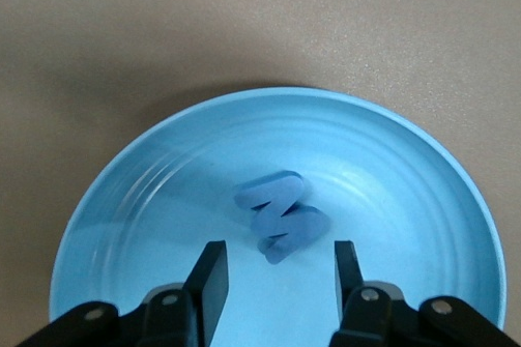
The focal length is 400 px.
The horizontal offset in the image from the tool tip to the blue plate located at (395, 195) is 5 cm to the right.
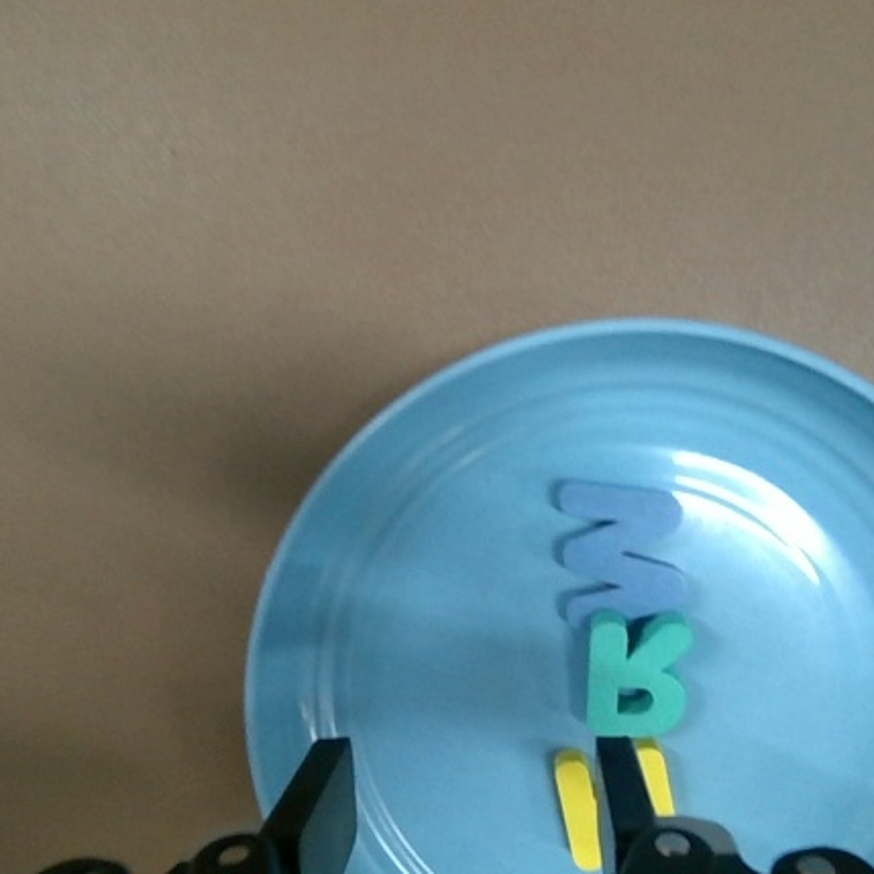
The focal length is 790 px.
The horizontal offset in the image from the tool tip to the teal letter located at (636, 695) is 4 cm to the right.
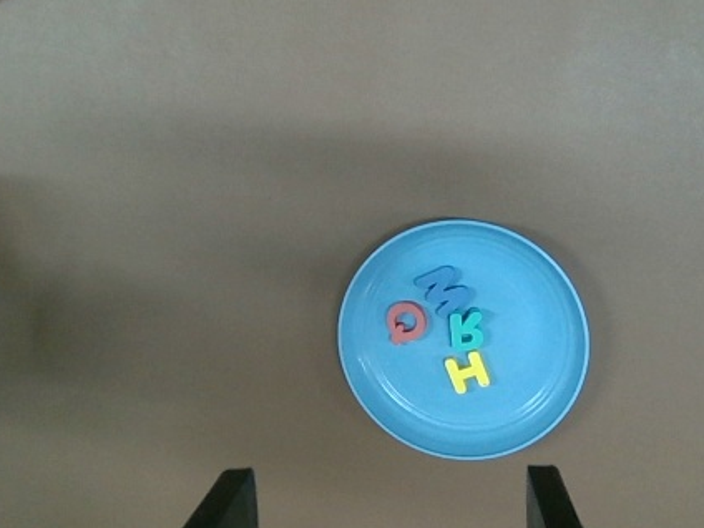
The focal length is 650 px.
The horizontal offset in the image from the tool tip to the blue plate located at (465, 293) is 4 cm to the right.
